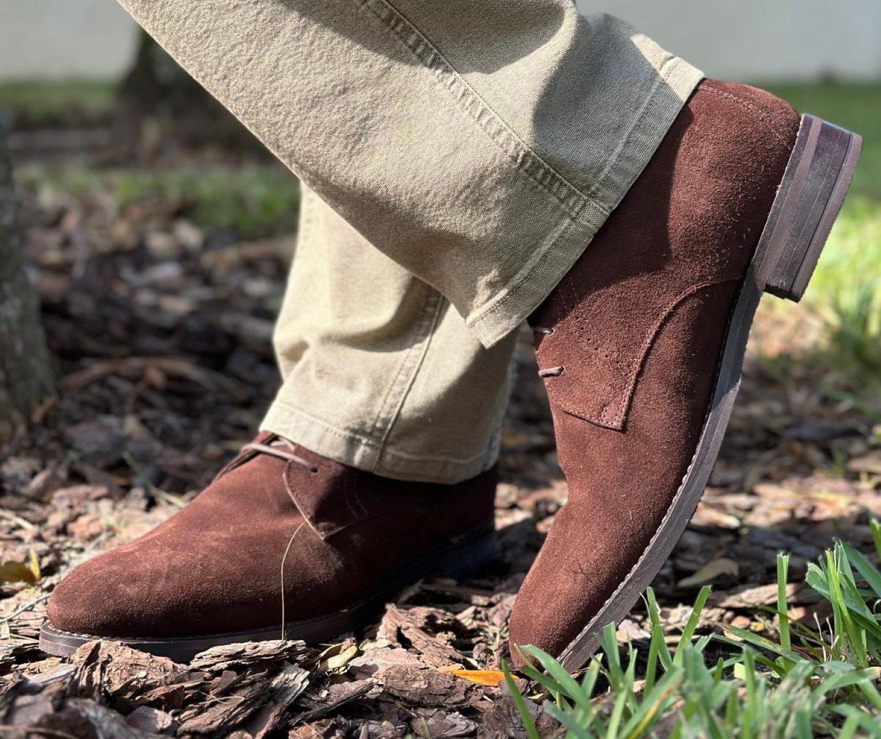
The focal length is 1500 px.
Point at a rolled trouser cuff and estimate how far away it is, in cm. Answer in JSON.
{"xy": [373, 450], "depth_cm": 75.1}
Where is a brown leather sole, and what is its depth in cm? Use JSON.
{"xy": [766, 274], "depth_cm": 68.2}
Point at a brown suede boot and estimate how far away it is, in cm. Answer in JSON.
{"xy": [669, 345], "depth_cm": 68.2}
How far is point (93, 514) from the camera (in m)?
0.871
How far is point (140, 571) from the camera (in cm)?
70.6
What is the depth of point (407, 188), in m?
0.656
